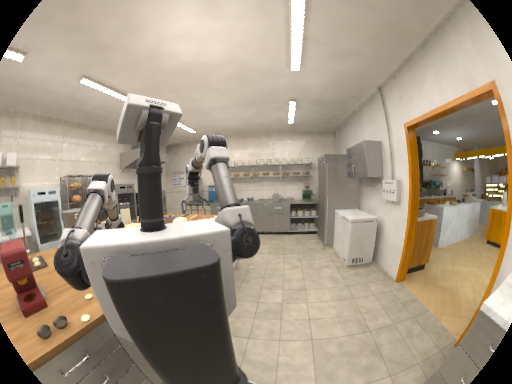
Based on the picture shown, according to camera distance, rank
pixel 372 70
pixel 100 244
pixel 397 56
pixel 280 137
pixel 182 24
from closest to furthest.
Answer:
pixel 100 244 < pixel 182 24 < pixel 397 56 < pixel 372 70 < pixel 280 137

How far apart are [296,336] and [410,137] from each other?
8.648 feet

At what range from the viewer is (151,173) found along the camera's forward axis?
1.074 ft

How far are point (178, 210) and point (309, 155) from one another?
15.632ft

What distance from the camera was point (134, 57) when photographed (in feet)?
3.913

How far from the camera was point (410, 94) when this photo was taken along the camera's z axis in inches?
50.33

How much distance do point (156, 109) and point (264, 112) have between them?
349.9cm

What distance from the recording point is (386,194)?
2105 millimetres

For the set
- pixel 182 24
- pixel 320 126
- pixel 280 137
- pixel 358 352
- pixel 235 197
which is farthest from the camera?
pixel 280 137

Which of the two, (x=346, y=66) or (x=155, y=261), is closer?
(x=155, y=261)

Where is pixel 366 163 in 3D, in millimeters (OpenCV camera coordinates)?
(1758, -453, 2344)

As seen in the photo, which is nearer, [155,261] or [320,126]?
[155,261]

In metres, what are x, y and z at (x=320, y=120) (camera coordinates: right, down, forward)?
(1.601, -1.775, 3.848)

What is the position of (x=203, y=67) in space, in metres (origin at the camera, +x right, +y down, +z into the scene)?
(-0.668, -1.583, 1.737)

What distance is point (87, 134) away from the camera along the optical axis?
2.451 meters

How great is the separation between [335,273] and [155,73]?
3891 mm

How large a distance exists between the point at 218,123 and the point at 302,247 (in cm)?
354.7

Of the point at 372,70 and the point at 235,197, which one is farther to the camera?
the point at 372,70

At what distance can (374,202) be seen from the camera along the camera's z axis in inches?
103.94

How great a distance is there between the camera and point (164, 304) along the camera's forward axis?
183 mm

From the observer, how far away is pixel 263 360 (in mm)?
950

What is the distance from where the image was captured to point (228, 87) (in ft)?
7.663

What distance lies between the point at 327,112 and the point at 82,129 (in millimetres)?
5545
